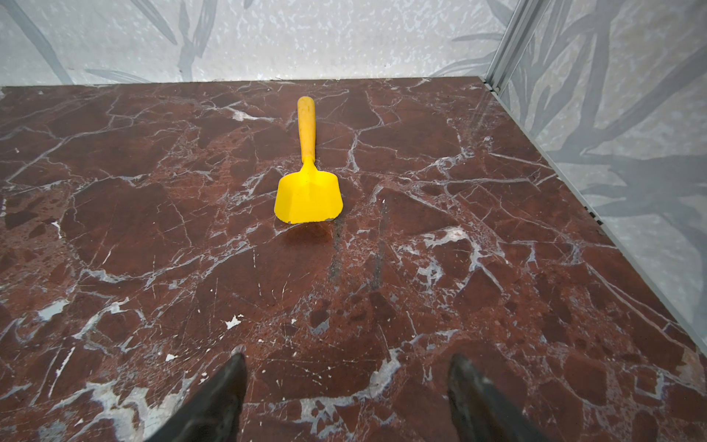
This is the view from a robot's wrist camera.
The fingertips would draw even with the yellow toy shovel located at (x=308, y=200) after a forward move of 19.6 centimetres.
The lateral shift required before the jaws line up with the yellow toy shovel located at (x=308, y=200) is 3.7 centimetres to the left.
